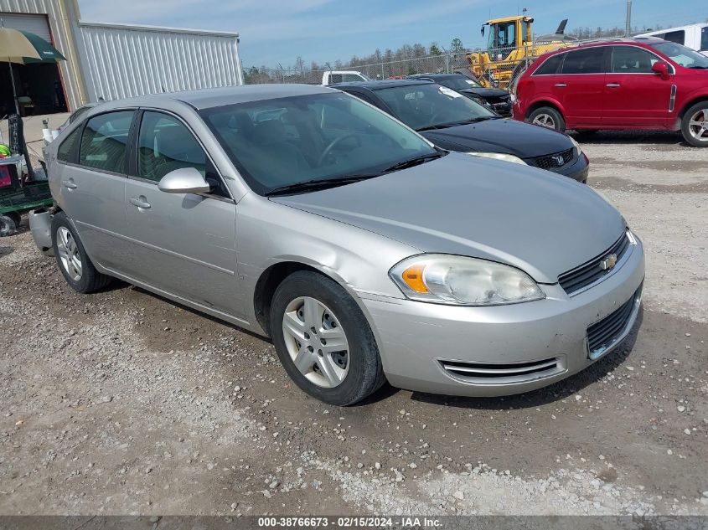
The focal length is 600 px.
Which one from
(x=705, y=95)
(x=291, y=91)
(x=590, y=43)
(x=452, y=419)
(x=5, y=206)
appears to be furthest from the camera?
(x=590, y=43)

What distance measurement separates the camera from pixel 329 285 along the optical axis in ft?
9.45

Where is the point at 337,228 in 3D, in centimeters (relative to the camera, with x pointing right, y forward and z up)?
(-8, 290, 18)

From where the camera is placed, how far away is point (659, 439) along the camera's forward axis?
269 centimetres

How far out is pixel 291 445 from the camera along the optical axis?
291 centimetres

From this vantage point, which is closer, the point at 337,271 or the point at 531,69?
the point at 337,271

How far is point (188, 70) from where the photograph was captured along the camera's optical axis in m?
22.4

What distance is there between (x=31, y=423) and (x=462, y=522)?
2.41 meters

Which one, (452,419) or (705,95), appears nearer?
(452,419)

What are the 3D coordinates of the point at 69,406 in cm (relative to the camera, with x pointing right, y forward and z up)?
(-164, 344, -82)

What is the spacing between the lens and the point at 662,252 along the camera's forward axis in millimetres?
5051

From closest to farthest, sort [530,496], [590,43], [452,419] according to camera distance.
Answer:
[530,496] < [452,419] < [590,43]

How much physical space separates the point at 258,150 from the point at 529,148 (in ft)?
11.1

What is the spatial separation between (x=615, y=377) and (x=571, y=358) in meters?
0.65

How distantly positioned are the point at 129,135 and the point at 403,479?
2992 mm

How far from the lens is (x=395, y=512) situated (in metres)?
2.43

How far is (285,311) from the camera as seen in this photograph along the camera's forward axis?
3172 mm

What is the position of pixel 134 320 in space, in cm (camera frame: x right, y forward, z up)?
(-169, 459, -43)

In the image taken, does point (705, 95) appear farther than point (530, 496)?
Yes

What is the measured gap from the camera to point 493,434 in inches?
112

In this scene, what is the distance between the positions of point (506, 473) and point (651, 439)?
0.70m

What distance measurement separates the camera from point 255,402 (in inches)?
130

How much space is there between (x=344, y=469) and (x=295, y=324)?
31.8 inches
